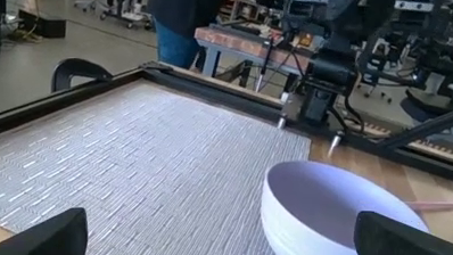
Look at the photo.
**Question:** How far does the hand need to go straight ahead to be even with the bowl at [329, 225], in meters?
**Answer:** Approx. 0.239 meters.

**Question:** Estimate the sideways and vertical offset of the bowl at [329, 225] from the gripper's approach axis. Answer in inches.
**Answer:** 5.0 inches to the right / 5.2 inches down.

